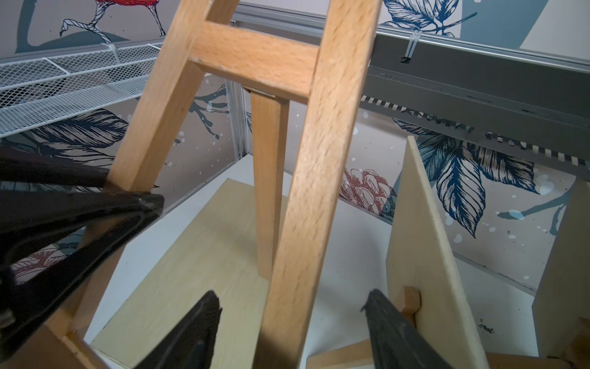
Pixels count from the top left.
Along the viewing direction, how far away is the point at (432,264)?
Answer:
~7.0 inches
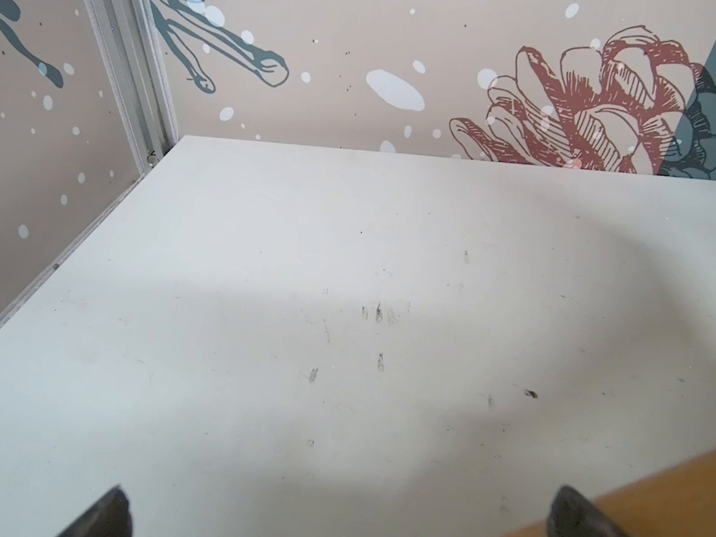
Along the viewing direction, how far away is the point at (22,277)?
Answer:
~13.3 inches
